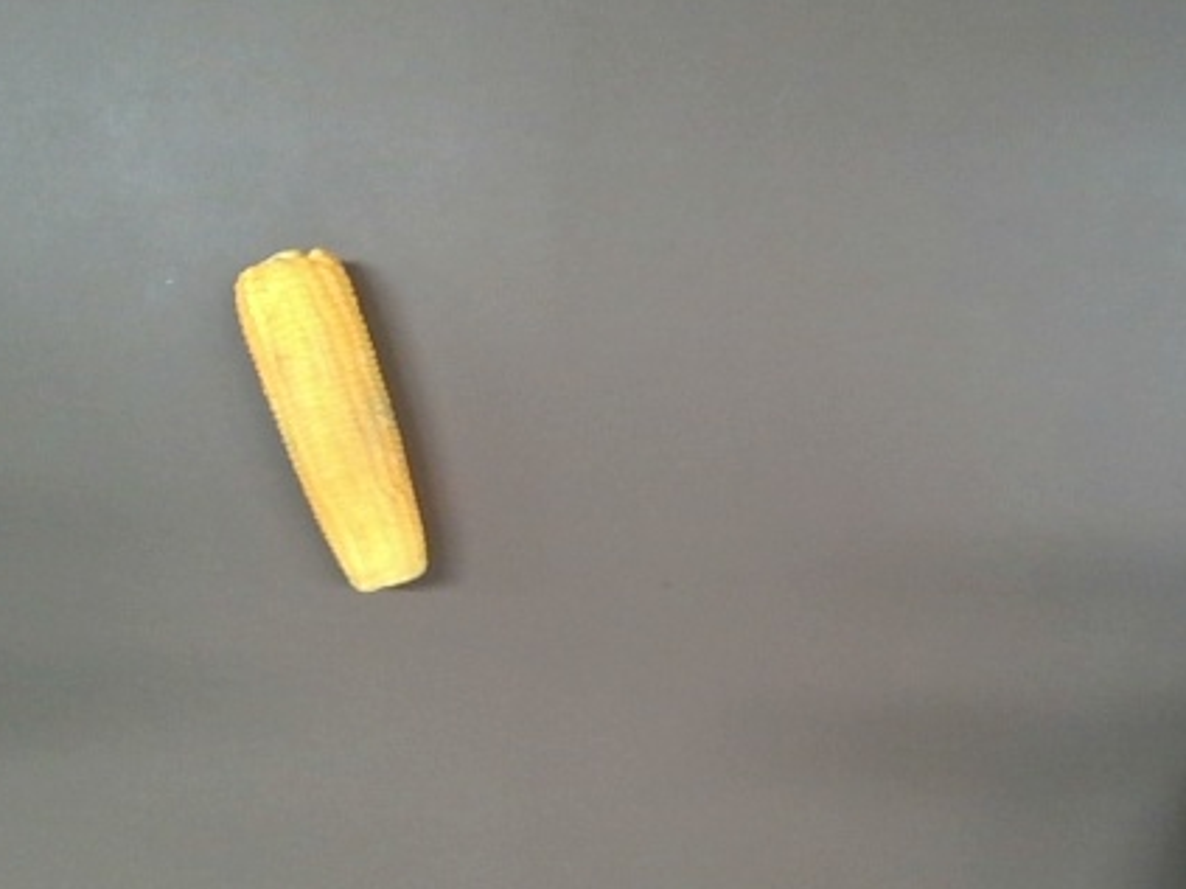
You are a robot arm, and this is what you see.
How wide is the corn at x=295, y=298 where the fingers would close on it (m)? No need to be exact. Probably around 0.05 meters.
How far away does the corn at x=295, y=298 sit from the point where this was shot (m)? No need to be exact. Depth: 0.47 meters.
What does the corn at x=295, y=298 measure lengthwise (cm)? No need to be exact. 15 centimeters.
